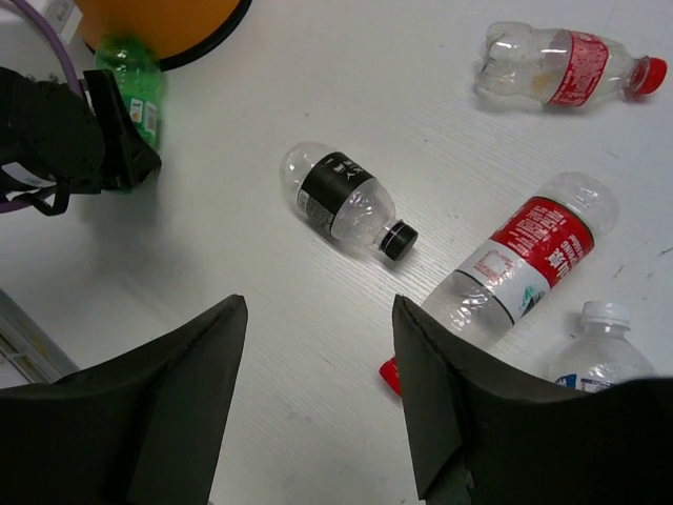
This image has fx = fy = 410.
Farther one, pixel x=89, y=48 or the red cap seen at x=650, y=75?
Answer: pixel x=89, y=48
Give me the depth of the white cap seen at x=606, y=312. In centimeters, please.
Answer: approx. 30.3cm
At what distance from the camera does pixel x=455, y=290 appear? In centimeters, please.
Answer: approx. 31.4cm
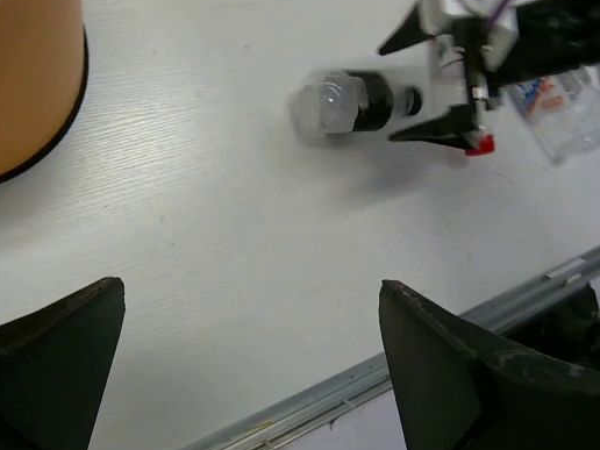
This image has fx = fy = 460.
Farther one, pixel x=454, y=273 or pixel x=102, y=122?
Answer: pixel x=454, y=273
Give me the depth of pixel x=57, y=431. In centimeters, please.
Answer: approx. 10.0cm
At what distance from the camera does pixel x=480, y=22 appear? In centimeters, please.
Answer: approx. 28.1cm
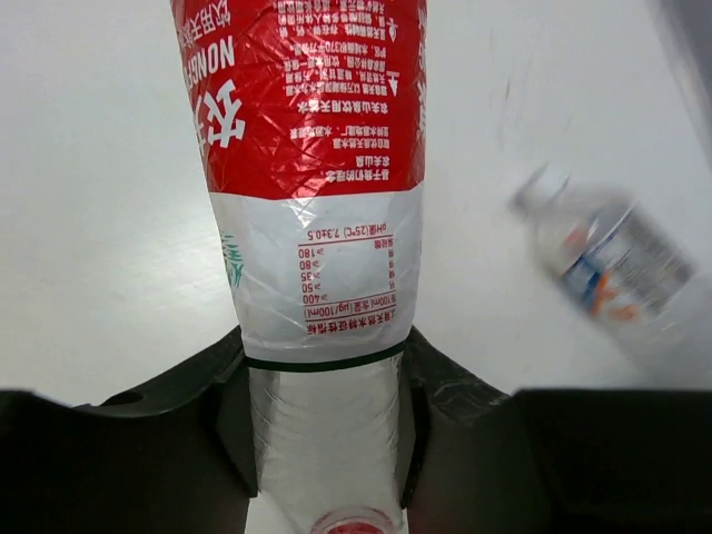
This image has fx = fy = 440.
Farther one, pixel x=203, y=510 or pixel x=374, y=458?
Answer: pixel x=374, y=458
Give me the depth of pixel x=172, y=243. In centimeters, please.
Answer: approx. 34.0cm
At what distance from the camera does pixel x=615, y=80 appear? In centimeters, please.
Answer: approx. 40.1cm
